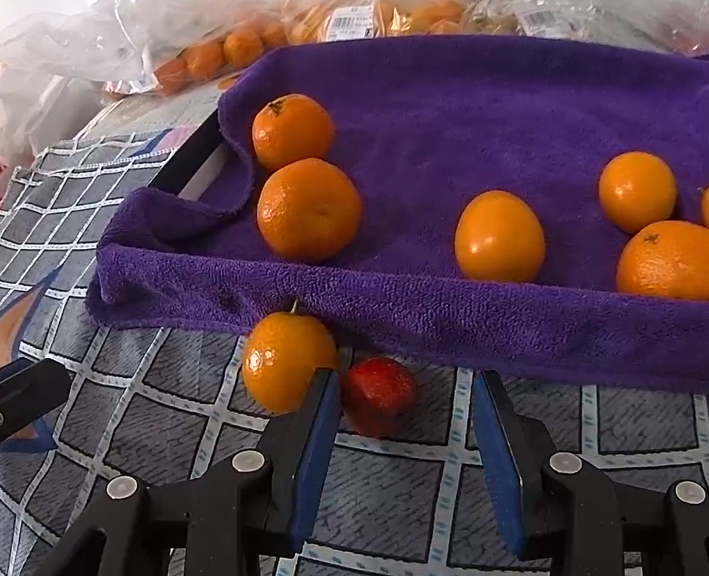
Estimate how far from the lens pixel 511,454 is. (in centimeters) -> 7.6cm
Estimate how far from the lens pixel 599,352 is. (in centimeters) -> 10.9cm
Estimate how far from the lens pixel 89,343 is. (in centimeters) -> 17.7cm
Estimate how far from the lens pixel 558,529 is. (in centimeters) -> 5.6cm
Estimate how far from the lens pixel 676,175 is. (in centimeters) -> 16.1cm
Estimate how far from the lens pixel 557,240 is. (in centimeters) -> 15.4cm
